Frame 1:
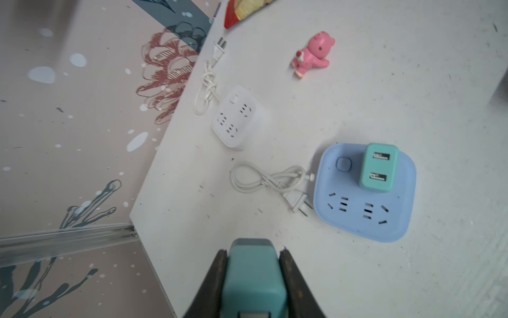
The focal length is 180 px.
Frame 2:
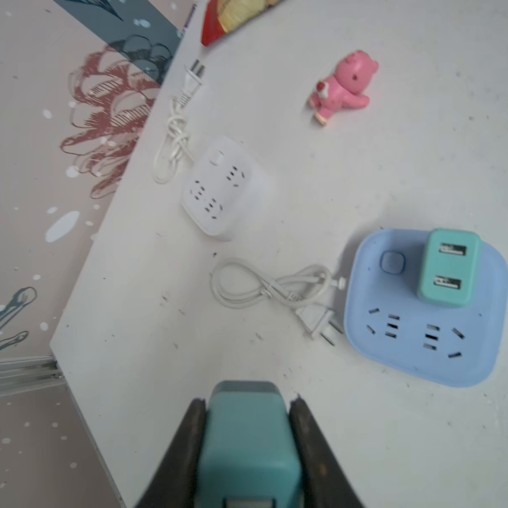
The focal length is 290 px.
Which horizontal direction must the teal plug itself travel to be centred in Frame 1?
left

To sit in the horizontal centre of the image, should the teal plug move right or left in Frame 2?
left

